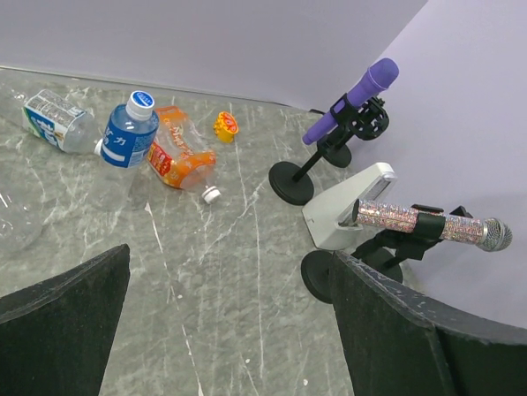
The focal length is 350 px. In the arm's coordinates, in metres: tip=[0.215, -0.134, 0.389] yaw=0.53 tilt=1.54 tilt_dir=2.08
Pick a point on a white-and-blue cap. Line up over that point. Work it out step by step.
White-and-blue cap: pixel (141, 99)
Going straight down, the gripper lands at: (96, 393)
Gap right in the picture ≈ -0.053 m, after correcting for the viewing angle (in raw pixels, the point is right of the landing spot)
Gap up in the picture ≈ 0.289 m
Picture right, in the arm's axes = (cos(yaw), sin(yaw)) = (cos(0.53), sin(0.53)) = (0.863, 0.506)
Picture up, in the arm's axes = (-sin(yaw), cos(yaw)) = (-0.506, 0.863)
Move = gap right * picture right + gap up * picture up = -0.053 * (0.863, 0.506) + 0.289 * (-0.506, 0.863) = (-0.192, 0.223) m
New position = tip + move = (0.215, -0.134) + (-0.192, 0.223) = (0.023, 0.089) m
Distance to move = sqrt((-0.192)^2 + 0.223^2) = 0.294 m
Lined up before the move (within 0.02 m)? 0.294 >= 0.02, so no
